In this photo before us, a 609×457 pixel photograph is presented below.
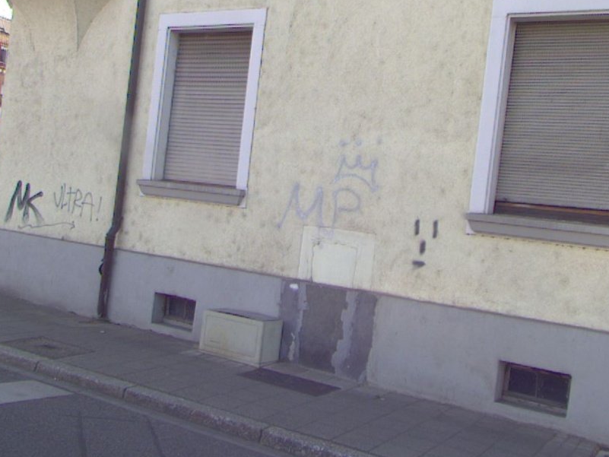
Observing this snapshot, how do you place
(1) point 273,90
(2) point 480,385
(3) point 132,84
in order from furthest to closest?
(3) point 132,84
(1) point 273,90
(2) point 480,385

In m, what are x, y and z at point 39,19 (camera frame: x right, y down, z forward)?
(-3.47, -2.63, 9.76)

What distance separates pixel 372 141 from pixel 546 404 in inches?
155

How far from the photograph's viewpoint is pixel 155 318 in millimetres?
8663

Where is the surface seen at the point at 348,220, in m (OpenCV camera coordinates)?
(0.44, -0.08, 7.50)

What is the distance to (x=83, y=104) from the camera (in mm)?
9467

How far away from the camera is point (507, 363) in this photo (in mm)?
6626

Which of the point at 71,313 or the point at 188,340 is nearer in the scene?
the point at 188,340

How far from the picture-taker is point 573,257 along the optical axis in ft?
21.0

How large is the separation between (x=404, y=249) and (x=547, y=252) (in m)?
1.32

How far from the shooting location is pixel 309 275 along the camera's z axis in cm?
770

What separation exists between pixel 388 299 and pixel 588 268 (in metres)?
1.81

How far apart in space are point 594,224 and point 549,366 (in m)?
1.23

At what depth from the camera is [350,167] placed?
296 inches

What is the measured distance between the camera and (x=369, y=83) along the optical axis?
7447 millimetres

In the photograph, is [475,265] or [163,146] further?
[163,146]

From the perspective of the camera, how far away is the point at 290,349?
25.1ft

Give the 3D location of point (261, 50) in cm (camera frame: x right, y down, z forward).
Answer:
(-48, -185, 812)

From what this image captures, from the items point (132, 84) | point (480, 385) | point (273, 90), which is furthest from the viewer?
point (132, 84)

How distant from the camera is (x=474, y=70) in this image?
691 centimetres

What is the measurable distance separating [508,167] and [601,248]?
1.12 m

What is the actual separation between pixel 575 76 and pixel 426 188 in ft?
5.27
